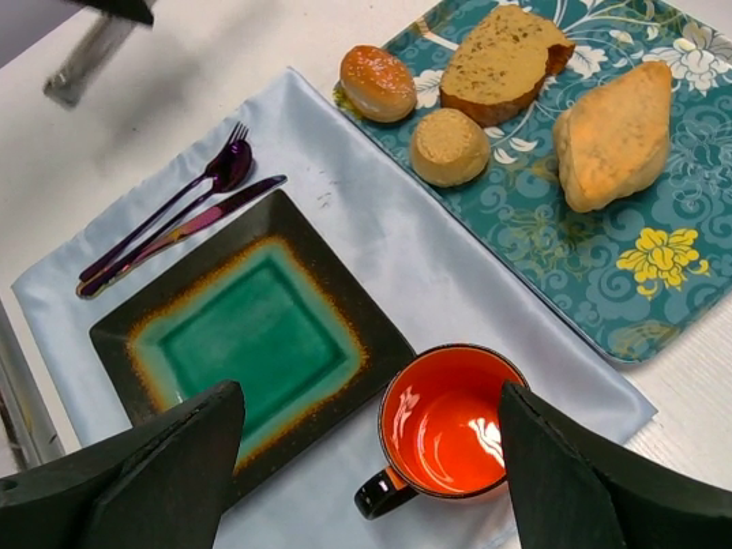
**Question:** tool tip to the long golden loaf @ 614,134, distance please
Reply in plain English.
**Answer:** From the fingertips, the distance to the long golden loaf @ 614,134 comes to 32 cm.

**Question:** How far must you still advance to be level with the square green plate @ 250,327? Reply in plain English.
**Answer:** The approach depth from the fingertips to the square green plate @ 250,327 is about 20 cm.

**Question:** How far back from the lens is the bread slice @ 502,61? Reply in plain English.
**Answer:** The bread slice @ 502,61 lies at roughly 46 cm from the camera.

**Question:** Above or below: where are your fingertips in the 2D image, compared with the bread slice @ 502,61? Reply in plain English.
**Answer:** In the 2D image, the fingertips are below the bread slice @ 502,61.

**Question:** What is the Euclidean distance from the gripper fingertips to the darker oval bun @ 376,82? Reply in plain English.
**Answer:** Distance from the fingertips to the darker oval bun @ 376,82: 39 cm.

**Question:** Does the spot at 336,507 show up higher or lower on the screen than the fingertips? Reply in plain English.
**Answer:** In the photo, the spot at 336,507 appears lower than the fingertips.

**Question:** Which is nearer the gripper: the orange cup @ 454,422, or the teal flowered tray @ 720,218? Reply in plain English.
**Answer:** Of the orange cup @ 454,422 and the teal flowered tray @ 720,218, the one the claw is nearest to is the orange cup.

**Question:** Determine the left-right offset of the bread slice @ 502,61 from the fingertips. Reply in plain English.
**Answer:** The lateral shift required before the jaws line up with the bread slice @ 502,61 is 10 cm to the right.

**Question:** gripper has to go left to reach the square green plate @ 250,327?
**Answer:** Yes

